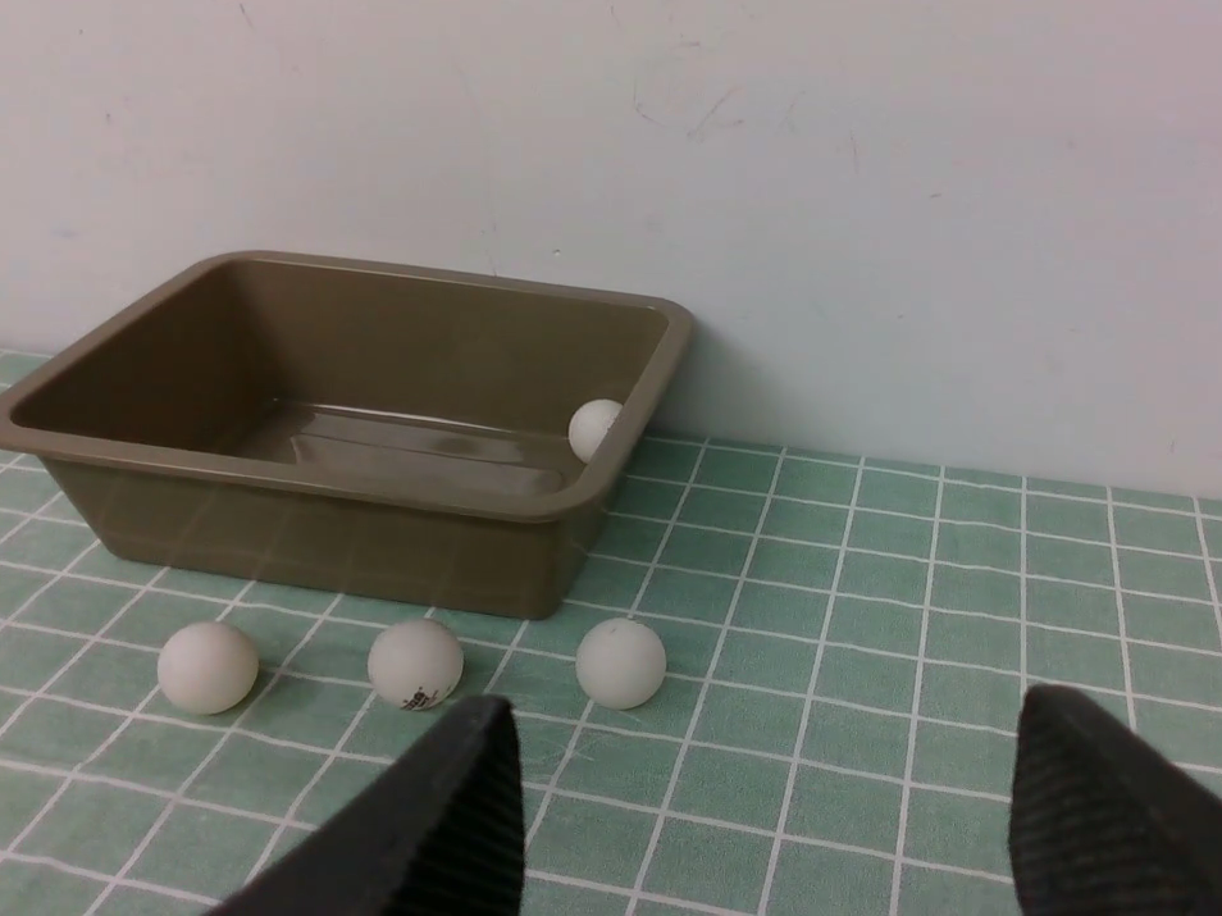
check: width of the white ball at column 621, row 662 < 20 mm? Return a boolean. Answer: False
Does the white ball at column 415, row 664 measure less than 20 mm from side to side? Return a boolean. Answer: False
